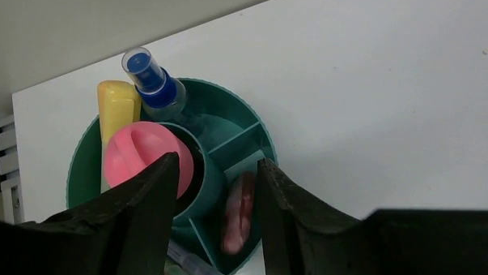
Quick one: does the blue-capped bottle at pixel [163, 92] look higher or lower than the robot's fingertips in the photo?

In the photo, the blue-capped bottle at pixel [163, 92] appears higher than the robot's fingertips.

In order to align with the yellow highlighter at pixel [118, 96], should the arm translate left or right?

The yellow highlighter at pixel [118, 96]? left.

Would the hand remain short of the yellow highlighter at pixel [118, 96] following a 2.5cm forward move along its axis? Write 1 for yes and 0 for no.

1

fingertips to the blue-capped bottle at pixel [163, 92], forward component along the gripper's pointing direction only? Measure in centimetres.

Around 5.7cm to go.

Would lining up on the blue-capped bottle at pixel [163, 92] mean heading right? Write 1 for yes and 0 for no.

0

